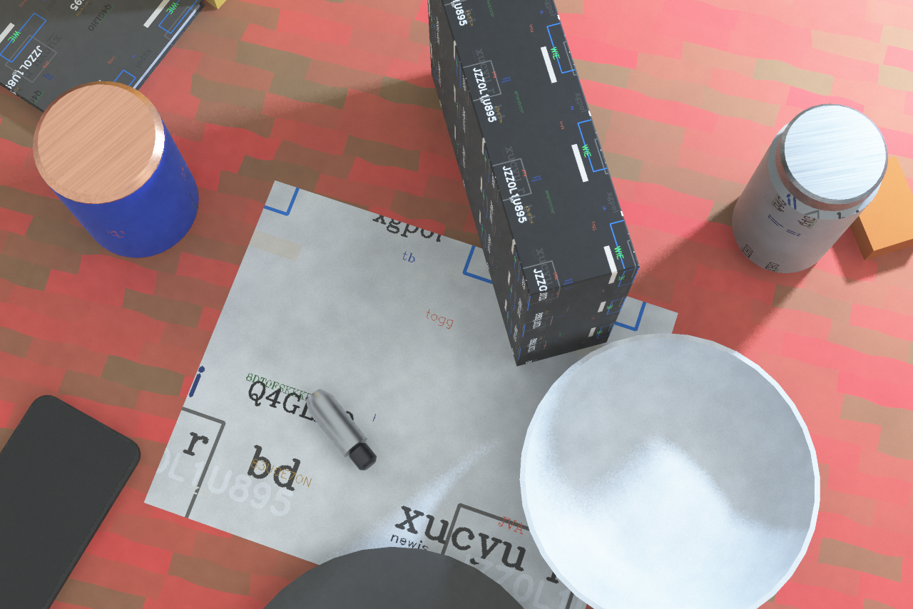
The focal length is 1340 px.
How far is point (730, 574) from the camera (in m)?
0.774
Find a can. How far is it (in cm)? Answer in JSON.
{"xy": [116, 168], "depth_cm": 74.2}
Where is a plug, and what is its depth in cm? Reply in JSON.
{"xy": [340, 428], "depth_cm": 79.6}
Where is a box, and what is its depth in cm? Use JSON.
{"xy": [532, 172], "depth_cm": 68.4}
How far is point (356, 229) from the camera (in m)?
0.848
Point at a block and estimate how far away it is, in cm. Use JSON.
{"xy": [886, 216], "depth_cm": 82.8}
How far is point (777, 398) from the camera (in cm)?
77.8
